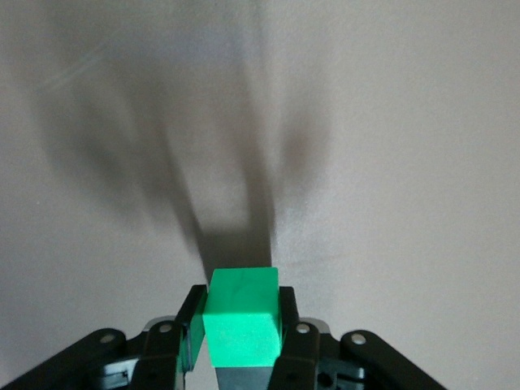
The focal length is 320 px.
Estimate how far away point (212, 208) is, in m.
0.18
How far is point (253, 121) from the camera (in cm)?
15.5
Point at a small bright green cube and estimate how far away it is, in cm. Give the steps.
Position in the image: (240, 317)
Opposite edges: (239, 268), (243, 366)
Span in the image = √((243 - 239)² + (366 - 268)²) = 98 px
Real span ≈ 4.4 cm
Depth = focal length × real span / span in the image = 320 × 4.4 / 98 = 14.4 cm
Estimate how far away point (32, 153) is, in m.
0.16
